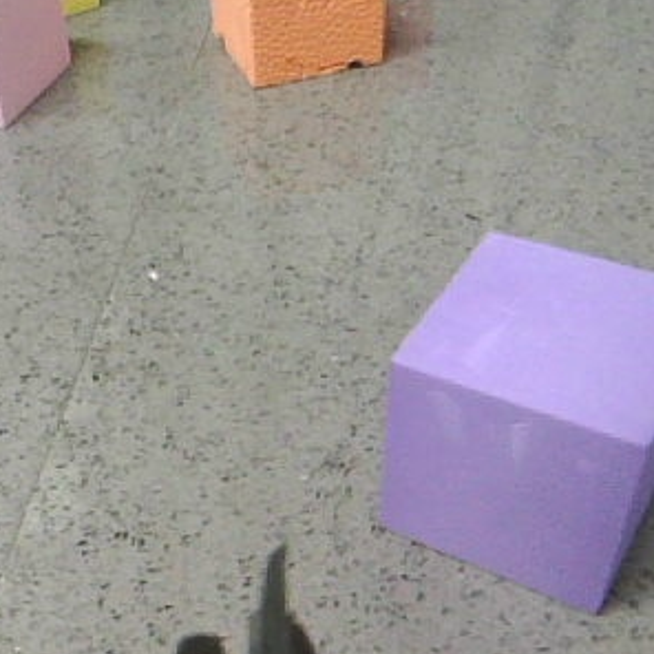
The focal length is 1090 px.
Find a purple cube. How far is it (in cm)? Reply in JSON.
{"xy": [544, 376], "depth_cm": 24.4}
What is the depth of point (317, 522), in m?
0.294
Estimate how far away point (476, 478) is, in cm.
25.9
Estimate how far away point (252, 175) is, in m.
0.424
